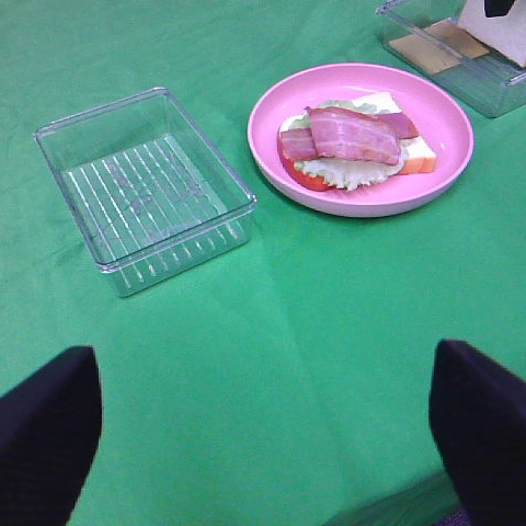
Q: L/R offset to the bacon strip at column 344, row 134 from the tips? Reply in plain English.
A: Maybe 7.6 cm right.
